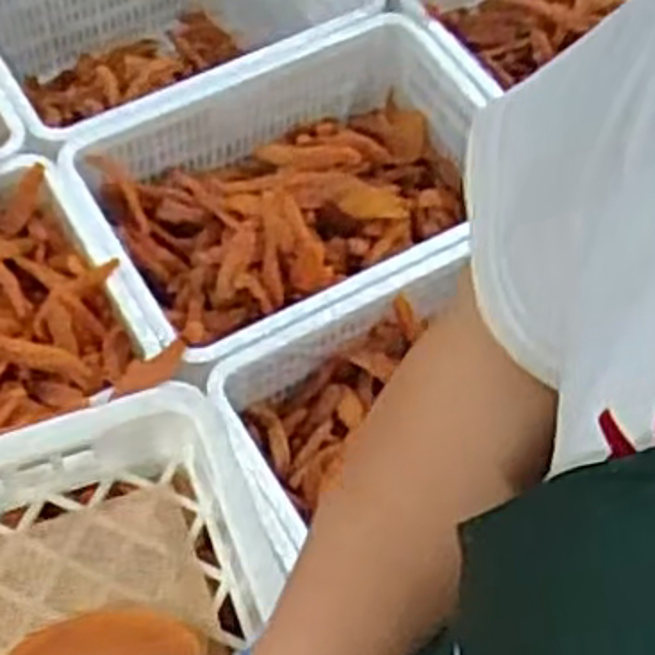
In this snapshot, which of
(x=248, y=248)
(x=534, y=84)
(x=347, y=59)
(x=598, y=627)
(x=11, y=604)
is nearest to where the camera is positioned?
(x=598, y=627)

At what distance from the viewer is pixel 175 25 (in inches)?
69.36

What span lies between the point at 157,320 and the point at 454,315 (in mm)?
863

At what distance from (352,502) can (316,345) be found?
0.857m

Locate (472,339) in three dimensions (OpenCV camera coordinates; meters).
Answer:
(0.056, 0.005, 0.447)

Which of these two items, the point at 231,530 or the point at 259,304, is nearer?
the point at 231,530

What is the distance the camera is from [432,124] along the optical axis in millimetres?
1557

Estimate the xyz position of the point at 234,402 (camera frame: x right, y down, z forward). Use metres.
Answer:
(-0.106, 0.085, 1.294)

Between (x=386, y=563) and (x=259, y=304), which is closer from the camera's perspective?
(x=386, y=563)

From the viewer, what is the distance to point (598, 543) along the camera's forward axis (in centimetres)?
26.3

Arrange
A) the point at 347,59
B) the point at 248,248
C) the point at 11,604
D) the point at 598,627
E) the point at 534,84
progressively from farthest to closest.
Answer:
the point at 347,59
the point at 248,248
the point at 11,604
the point at 534,84
the point at 598,627

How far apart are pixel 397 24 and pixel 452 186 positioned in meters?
0.228

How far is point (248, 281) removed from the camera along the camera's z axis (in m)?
1.346

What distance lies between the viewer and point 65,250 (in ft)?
4.455

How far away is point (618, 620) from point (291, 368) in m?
1.057

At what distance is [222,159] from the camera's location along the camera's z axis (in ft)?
5.058

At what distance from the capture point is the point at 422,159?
154.8cm

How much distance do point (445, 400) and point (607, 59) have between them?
14.4 cm

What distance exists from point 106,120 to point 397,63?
40.5cm

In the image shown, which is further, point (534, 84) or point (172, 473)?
point (172, 473)

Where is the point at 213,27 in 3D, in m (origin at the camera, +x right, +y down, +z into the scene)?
(-0.179, -0.470, 1.767)

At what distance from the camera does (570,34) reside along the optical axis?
147.8 centimetres

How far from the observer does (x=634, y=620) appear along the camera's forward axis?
25.6 cm
